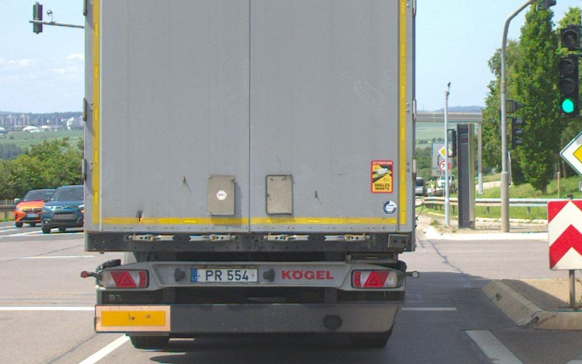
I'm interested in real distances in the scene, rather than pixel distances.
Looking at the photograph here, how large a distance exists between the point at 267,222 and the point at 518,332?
21.2 ft

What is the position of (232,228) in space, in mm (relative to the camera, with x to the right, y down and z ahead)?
(-434, 345, 13410)

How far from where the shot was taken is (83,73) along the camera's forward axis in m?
13.3

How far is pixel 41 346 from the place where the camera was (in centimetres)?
1669

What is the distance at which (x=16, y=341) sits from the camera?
17.3 m

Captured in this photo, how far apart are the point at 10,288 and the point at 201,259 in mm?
10469

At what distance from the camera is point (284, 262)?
16.7 meters

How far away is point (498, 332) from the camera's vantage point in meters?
18.4

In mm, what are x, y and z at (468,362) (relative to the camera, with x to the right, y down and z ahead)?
(1525, 1539, 15467)

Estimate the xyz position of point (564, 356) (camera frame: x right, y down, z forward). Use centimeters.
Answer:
(244, 155, 1602)

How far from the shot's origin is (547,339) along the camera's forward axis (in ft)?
58.5

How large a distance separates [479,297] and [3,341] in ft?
27.5

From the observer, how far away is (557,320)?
1875 centimetres

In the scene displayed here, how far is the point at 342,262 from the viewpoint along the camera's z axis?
15981mm

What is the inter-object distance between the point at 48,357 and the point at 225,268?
6.74ft

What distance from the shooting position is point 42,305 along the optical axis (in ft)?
72.4
